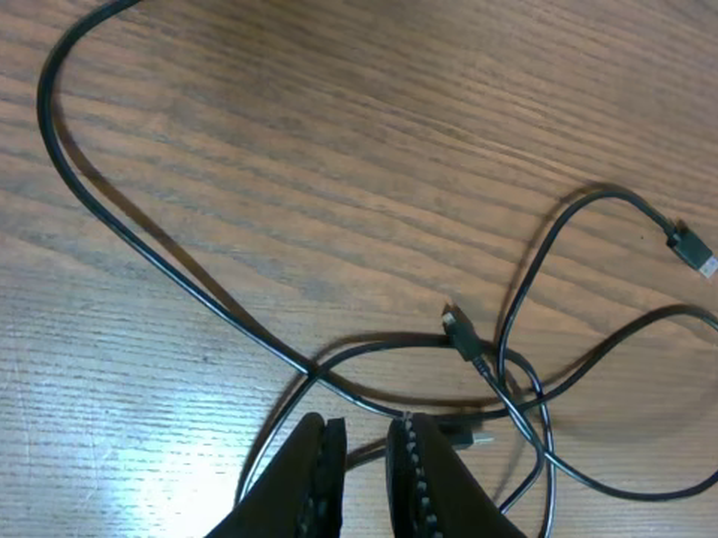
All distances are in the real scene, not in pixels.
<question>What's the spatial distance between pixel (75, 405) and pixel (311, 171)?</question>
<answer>14.5 centimeters</answer>
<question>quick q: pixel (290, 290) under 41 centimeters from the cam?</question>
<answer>yes</answer>
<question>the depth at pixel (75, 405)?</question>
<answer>20.9 centimeters</answer>
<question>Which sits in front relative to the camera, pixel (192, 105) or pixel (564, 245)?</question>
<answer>pixel (192, 105)</answer>
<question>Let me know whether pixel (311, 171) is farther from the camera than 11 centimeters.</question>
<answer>yes</answer>
